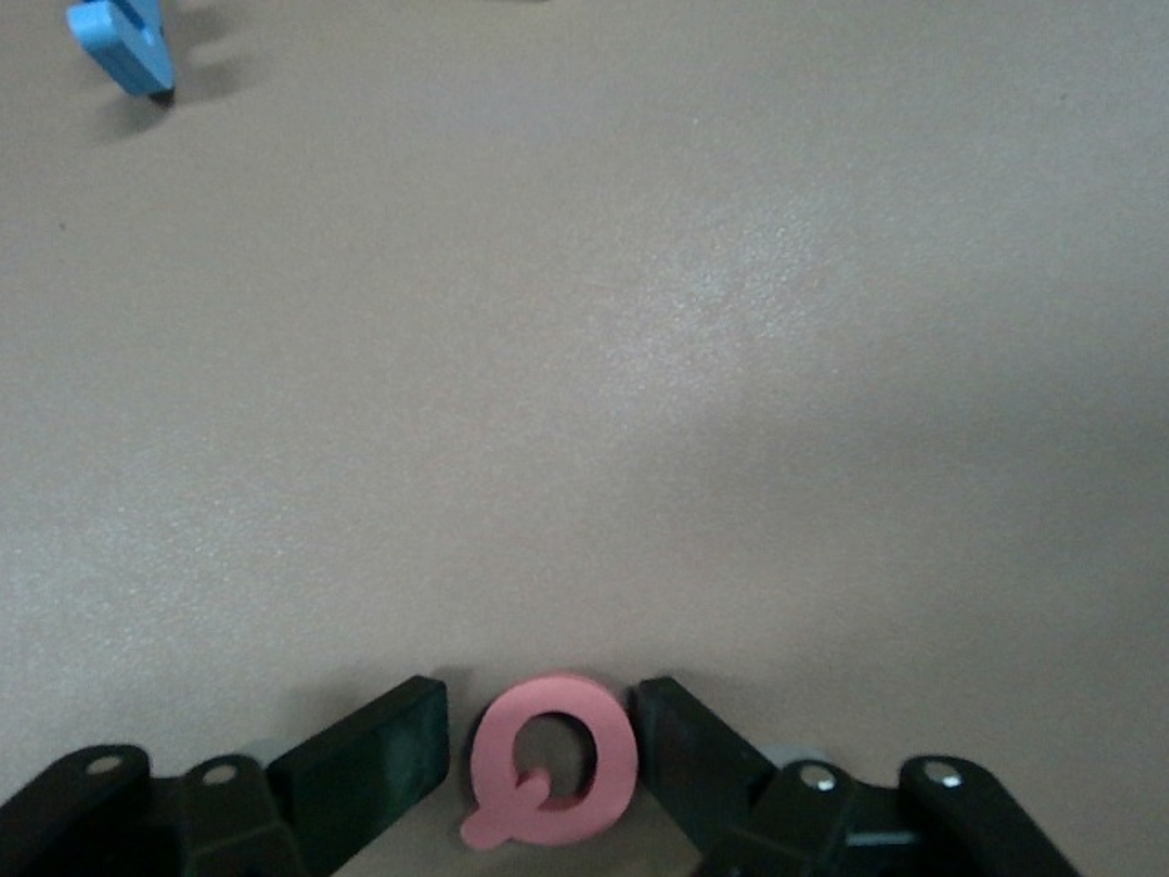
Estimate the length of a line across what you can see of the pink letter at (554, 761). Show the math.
True size ≈ 3.2 cm
Edges: (472, 761), (636, 761)
Size in pixels = 636 - 472 = 164 px
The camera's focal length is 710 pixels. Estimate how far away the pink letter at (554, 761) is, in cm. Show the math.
Depth = focal length × true size / size in pixels = 710 × 3.2 / 164 = 13.9 cm
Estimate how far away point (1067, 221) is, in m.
0.157
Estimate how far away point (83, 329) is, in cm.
14.9
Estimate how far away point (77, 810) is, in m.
0.092
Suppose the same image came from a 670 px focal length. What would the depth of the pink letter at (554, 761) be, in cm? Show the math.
Depth = focal length × true size / size in pixels = 670 × 3.2 / 164 = 13.1 cm
